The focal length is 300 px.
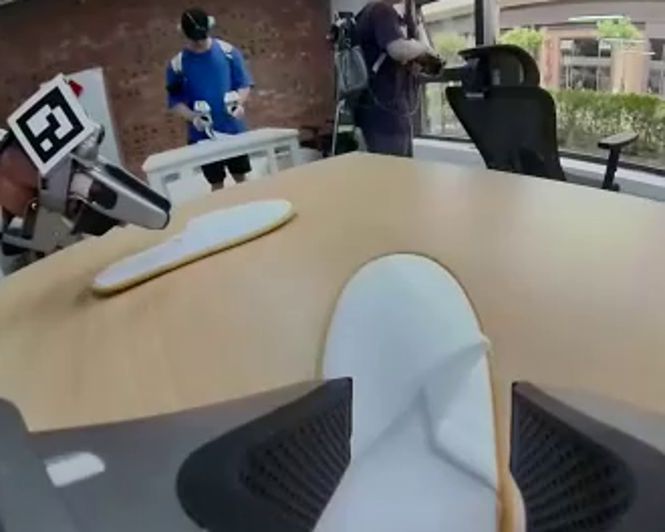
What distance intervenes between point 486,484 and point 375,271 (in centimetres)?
16.0

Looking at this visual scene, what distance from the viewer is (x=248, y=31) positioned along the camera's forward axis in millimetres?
2813

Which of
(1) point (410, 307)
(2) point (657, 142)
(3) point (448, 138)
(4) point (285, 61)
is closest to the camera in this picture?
(1) point (410, 307)

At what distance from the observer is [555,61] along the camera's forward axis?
153.6 centimetres

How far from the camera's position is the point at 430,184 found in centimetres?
44.9

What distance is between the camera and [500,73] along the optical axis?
724 millimetres

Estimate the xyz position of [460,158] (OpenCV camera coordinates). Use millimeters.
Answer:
(1010, -890, 2226)

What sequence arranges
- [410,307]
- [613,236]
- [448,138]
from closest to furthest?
[410,307]
[613,236]
[448,138]

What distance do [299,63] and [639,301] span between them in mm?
3882

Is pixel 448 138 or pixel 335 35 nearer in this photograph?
pixel 335 35

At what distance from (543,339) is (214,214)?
41.3 cm

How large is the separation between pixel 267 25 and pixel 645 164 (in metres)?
3.814

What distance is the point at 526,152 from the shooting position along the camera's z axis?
2.853 feet

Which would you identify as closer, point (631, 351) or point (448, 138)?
point (631, 351)

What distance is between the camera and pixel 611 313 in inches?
5.84

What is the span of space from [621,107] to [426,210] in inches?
86.89

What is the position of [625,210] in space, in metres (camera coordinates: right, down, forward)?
(0.352, -0.064, 0.254)

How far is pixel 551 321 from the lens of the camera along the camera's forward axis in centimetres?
16.3

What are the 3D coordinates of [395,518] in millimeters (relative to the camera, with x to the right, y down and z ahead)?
(17, 95, 97)

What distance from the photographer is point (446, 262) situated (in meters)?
0.253

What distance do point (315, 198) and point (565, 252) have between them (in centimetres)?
36.5

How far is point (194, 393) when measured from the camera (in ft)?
0.630

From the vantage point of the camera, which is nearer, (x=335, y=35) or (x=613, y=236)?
(x=613, y=236)
